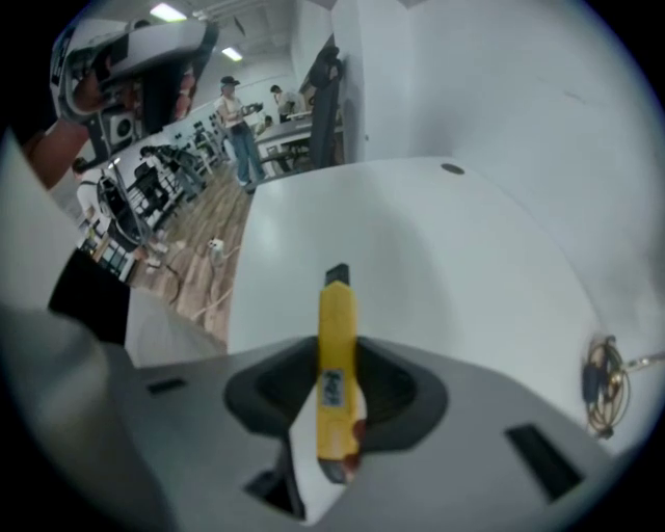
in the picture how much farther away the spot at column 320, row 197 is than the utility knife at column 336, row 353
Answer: 7.4 in
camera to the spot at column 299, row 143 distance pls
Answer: 84.4 in
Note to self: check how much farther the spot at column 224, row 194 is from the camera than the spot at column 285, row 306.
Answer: 80.1 in
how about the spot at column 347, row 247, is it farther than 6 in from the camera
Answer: yep
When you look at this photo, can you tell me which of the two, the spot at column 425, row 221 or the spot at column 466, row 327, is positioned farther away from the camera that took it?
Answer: the spot at column 425, row 221
